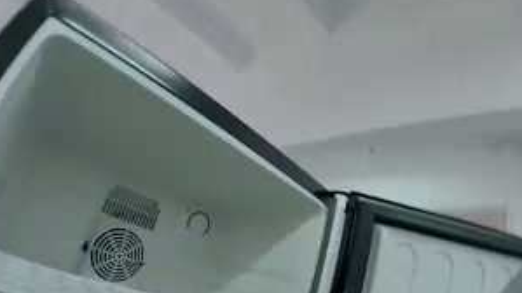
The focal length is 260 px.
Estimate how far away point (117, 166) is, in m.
0.366
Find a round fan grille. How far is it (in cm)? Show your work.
Pixel: (116, 252)
Opposite edges: (91, 255), (142, 255)
Apparent size = 142 - 91 = 51 px
Physical size: about 7.5 cm
Depth = focal length * physical size / apparent size = 260 * 7.5 / 51 = 38.2 cm
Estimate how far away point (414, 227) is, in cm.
30.9
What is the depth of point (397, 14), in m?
1.861
